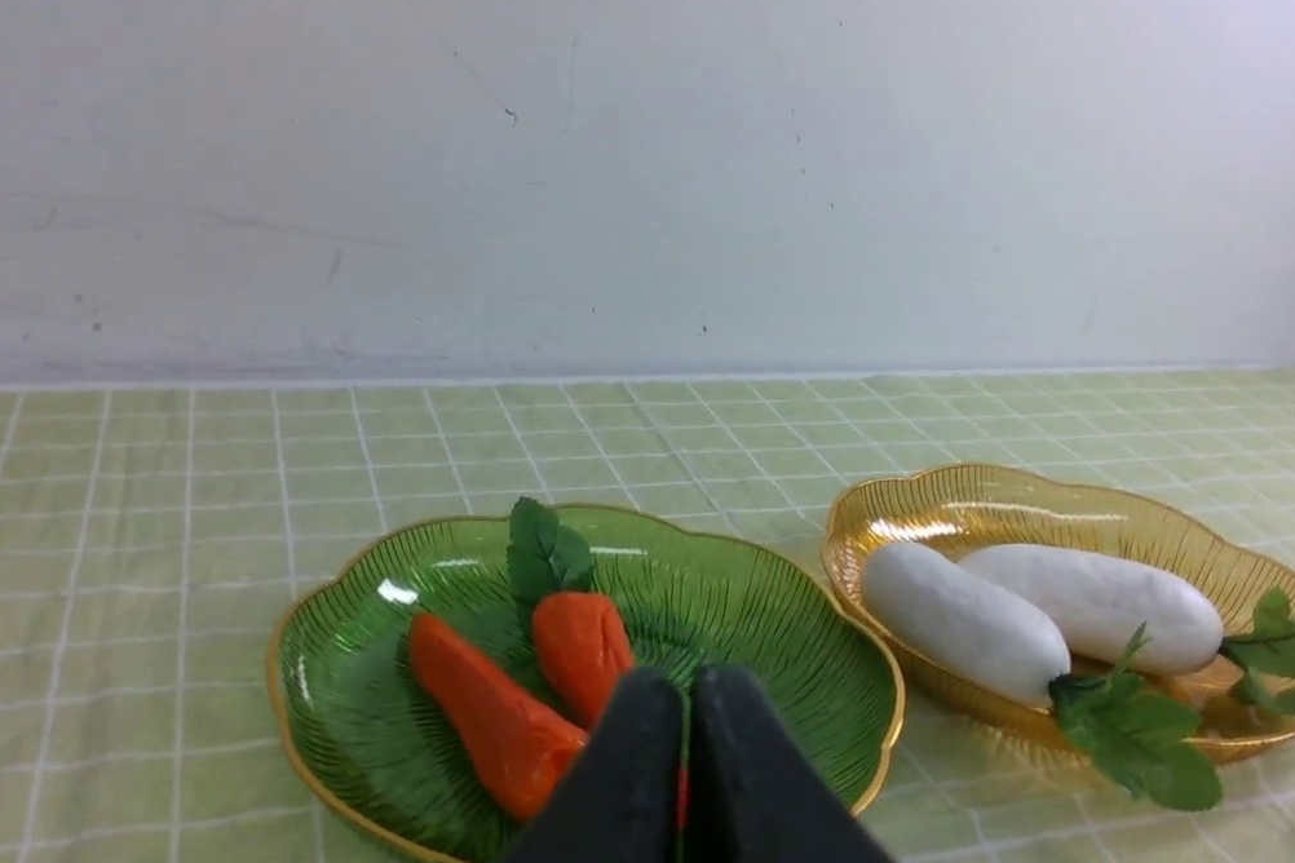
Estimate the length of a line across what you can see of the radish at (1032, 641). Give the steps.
True span: about 15.6 cm
Opposite edges: (885, 545), (1195, 748)
Span in the image = sqrt((1195 - 885)^2 + (748 - 545)^2) = 371 px
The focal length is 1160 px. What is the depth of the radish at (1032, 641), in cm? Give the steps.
Distance = focal length * true span / span in the image = 1160 * 15.6 / 371 = 48.8 cm
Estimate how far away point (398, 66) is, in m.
0.718
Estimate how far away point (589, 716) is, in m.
0.450
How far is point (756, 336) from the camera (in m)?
0.885
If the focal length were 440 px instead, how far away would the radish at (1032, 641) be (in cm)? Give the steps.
Distance = focal length * true span / span in the image = 440 * 15.6 / 371 = 18.5 cm
